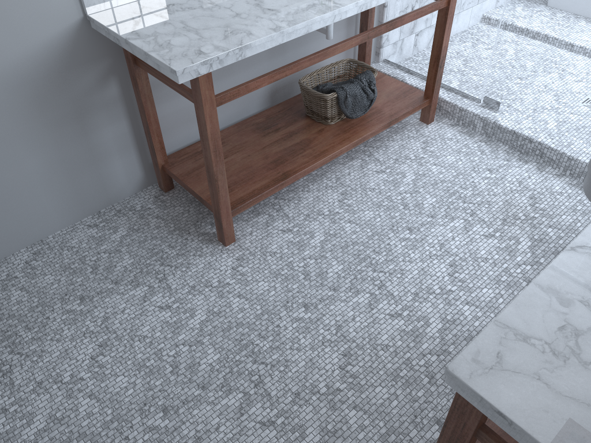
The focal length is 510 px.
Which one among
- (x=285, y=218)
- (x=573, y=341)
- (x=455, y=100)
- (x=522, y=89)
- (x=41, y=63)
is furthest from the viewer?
(x=522, y=89)

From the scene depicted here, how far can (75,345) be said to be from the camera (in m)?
1.89

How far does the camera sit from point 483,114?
278cm

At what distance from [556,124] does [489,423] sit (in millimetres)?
3268

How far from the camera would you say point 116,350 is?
1.87 meters

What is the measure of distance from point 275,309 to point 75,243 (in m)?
0.98

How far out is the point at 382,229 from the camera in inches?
90.4

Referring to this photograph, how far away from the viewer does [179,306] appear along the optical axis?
201 cm

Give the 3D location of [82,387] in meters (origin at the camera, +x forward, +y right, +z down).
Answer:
(1.76, -0.73, 0.57)

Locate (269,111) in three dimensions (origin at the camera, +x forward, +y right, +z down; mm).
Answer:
(2747, -138, -593)

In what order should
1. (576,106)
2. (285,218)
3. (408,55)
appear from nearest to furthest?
(285,218) < (576,106) < (408,55)

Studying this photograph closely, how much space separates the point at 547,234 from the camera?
7.40 ft

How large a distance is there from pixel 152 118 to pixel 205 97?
60cm

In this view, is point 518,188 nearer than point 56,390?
No

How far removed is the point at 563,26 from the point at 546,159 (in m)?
2.78

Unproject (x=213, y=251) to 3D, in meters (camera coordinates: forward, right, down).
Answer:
(2.22, -0.35, 0.13)

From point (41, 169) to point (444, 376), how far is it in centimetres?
178

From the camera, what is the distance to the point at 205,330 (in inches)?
75.7

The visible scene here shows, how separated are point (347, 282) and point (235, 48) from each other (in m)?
1.00

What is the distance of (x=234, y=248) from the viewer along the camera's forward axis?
2.23m

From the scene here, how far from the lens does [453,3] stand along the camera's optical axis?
247 centimetres

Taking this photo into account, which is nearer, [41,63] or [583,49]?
[41,63]

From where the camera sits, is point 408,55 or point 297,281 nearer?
point 297,281
